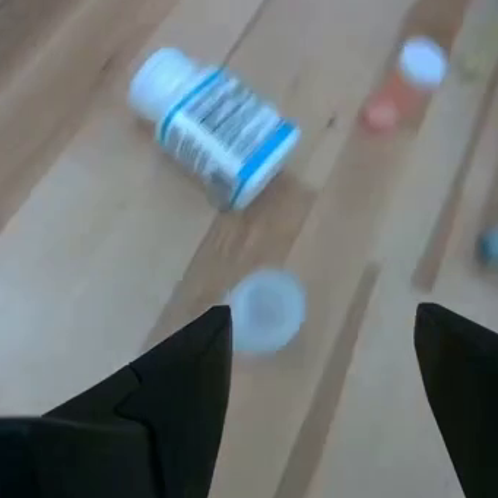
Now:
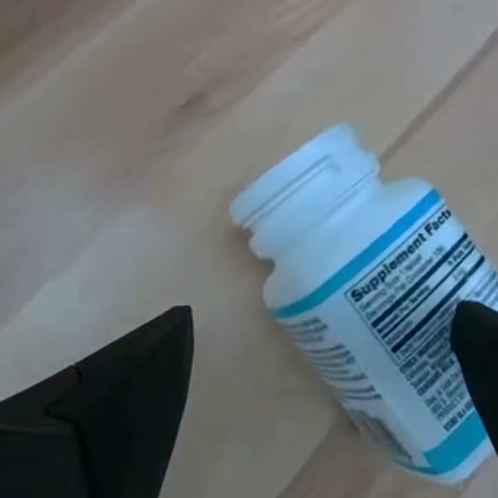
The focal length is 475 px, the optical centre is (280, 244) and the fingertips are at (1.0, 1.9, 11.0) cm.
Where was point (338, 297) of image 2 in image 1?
[184, 112]
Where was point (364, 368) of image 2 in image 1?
[205, 142]
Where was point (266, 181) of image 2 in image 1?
[139, 76]
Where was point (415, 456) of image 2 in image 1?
[233, 183]
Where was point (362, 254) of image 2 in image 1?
[193, 93]
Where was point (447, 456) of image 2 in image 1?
[253, 168]
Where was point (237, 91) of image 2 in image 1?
[128, 55]
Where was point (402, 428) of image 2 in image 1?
[224, 169]
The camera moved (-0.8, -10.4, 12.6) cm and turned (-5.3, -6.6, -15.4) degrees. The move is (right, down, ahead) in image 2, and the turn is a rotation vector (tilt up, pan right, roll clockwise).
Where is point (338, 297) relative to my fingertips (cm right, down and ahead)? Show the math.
Match in image 1: (184, 112)
Lens distortion: small
With the camera's turn undone = (184, 112) rotated by (5.3, 6.6, 15.4) degrees = (282, 52)
Parallax in y = 52 - 297 = -245 px
Pixels from centre = 52 - 244 = -192 px
Depth = (focal length * move down - pixels from centre * move ahead) / parallax = (475 * (-10.4) - (-192) * 12.6) / (-245) = (-4940 - (-2419.2)) / (-245) = -2520.8 / (-245) = 10.3 cm
Right of the camera = (x - centre x) * depth / focal length = (338 - 280) * 10.3 / 475 = 1.3 cm
Down from the camera = (y - centre y) * depth / focal length = (297 - 244) * 10.3 / 475 = 1.1 cm
Offset = (right, down, depth) - fingertips = (1.3, 1.1, 10.3) - (1.0, 1.9, 11.0) = (0.3, -0.8, -0.7) cm
Between the fingers? yes
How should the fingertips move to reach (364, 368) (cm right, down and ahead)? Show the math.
Match in image 1: (205, 142)
Lens distortion: small
With the camera's turn undone = (205, 142) rotated by (5.3, 6.6, 15.4) degrees = (295, 87)
Parallax in y = 87 - 368 = -281 px
Pixels from centre = 87 - 244 = -157 px
Depth = (focal length * move down - pixels from centre * move ahead) / parallax = (475 * (-10.4) - (-157) * 12.6) / (-281) = (-4940 - (-1978.2)) / (-281) = -2961.8 / (-281) = 10.5 cm
Right of the camera = (x - centre x) * depth / focal length = (364 - 280) * 10.5 / 475 = 1.9 cm
Down from the camera = (y - centre y) * depth / focal length = (368 - 244) * 10.5 / 475 = 2.7 cm
Offset = (right, down, depth) - fingertips = (1.9, 2.7, 10.5) - (1.0, 1.9, 11.0) = (0.9, 0.8, -0.5) cm
Between the fingers? yes
